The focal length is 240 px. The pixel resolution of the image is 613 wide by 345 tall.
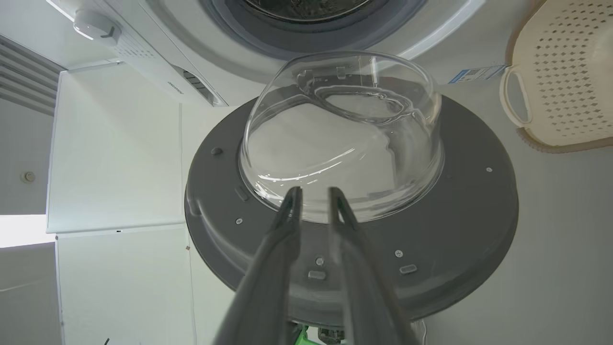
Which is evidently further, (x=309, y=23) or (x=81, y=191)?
(x=81, y=191)

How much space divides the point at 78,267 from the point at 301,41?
1078 millimetres

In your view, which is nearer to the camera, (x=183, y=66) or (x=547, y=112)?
(x=547, y=112)

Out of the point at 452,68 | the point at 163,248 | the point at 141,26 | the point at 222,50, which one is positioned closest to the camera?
the point at 141,26

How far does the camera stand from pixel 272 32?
1.269 feet

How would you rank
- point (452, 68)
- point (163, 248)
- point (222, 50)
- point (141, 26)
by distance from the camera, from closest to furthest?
point (141, 26) < point (222, 50) < point (452, 68) < point (163, 248)

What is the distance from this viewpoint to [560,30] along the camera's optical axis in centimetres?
32.7

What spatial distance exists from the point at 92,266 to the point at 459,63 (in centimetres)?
127.3

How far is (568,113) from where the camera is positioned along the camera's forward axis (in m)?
0.323

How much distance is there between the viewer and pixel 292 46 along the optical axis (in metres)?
0.399

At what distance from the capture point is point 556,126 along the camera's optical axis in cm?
32.2

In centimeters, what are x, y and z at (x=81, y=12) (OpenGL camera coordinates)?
(-28.1, 22.8, -27.6)

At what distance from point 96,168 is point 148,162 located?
8.15 inches

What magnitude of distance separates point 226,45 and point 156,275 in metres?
0.794

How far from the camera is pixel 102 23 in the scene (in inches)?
11.63

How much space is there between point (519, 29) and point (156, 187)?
101.6 centimetres

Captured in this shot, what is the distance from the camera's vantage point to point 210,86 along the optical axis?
46.1 centimetres

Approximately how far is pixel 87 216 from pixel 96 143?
0.273 meters

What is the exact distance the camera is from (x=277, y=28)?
1.285 feet

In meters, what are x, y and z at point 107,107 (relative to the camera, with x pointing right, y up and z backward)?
(-0.763, 0.335, -0.886)

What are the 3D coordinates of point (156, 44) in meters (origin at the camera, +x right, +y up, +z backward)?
(-0.228, 0.228, -0.351)

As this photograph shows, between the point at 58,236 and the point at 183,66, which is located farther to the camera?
the point at 58,236

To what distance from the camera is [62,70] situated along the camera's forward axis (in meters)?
0.937
